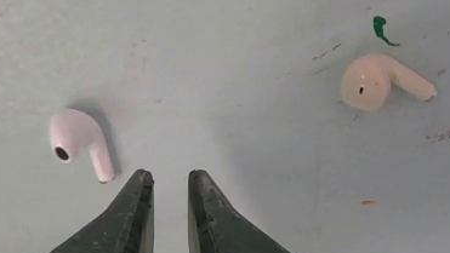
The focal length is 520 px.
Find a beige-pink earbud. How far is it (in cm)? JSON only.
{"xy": [375, 70], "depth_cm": 15.9}
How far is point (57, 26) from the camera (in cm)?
17.1
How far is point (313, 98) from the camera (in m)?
0.175
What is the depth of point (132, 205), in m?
0.111
